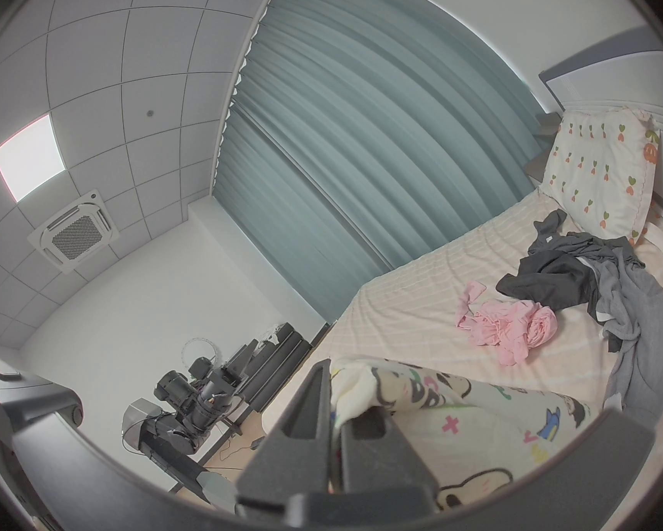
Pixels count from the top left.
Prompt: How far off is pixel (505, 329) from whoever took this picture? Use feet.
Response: approximately 1.3 ft

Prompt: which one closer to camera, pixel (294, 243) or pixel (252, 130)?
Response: pixel (252, 130)

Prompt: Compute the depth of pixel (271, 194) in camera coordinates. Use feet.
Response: approximately 7.2 ft

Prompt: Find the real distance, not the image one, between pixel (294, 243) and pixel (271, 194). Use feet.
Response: approximately 2.1 ft

